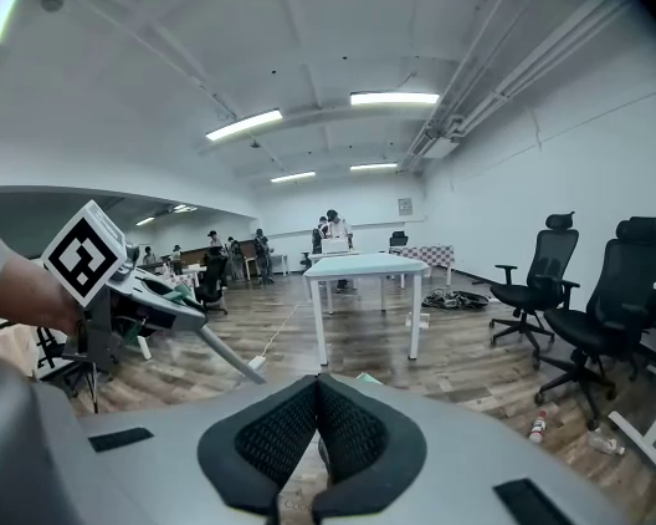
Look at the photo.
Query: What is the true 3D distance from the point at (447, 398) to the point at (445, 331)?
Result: 0.94 m
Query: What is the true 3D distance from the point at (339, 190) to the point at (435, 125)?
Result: 3.47 m
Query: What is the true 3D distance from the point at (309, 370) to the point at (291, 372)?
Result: 0.14 m
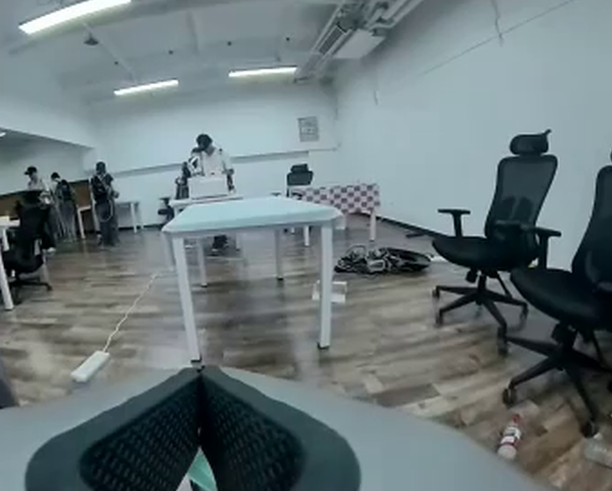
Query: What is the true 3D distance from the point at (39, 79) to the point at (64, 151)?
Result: 1.82 m
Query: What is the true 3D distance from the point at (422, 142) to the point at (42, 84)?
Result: 6.17 m
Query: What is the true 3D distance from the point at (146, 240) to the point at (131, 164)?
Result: 2.23 m
